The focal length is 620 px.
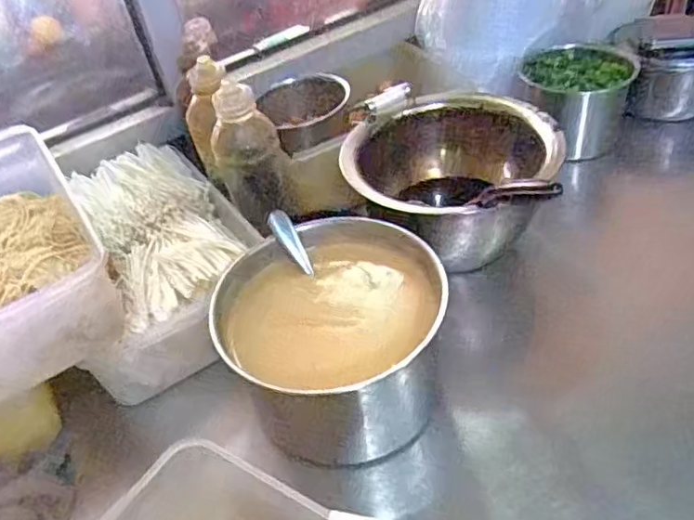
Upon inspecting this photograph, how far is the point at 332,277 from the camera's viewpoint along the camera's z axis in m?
0.58

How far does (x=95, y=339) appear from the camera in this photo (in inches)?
20.55

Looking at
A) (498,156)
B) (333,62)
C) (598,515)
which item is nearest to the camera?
(598,515)

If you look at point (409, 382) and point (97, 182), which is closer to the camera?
point (409, 382)

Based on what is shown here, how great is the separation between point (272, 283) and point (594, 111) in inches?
18.84

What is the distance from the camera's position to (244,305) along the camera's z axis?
550 mm

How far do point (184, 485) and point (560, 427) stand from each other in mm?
316

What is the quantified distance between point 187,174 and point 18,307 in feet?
1.01

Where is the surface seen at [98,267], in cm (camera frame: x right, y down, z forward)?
(-20.1, 0.6, 49.2)

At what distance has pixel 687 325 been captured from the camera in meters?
0.62

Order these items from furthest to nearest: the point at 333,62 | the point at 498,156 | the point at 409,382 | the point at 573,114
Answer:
1. the point at 333,62
2. the point at 573,114
3. the point at 498,156
4. the point at 409,382

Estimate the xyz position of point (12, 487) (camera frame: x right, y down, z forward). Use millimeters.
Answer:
(-289, 197, 521)

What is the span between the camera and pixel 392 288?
570 millimetres

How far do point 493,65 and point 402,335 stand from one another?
1.475 feet

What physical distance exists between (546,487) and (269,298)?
276 millimetres

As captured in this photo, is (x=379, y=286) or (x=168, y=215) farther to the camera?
(x=168, y=215)

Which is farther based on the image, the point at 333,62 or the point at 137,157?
the point at 333,62

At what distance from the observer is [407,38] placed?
0.88 m

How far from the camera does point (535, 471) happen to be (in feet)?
1.68

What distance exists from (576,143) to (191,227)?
1.612 feet

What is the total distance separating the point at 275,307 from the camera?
0.56 metres

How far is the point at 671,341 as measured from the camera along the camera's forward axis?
1.999 ft

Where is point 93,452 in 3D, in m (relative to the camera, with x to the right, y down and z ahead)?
(-0.242, 0.184, 0.579)
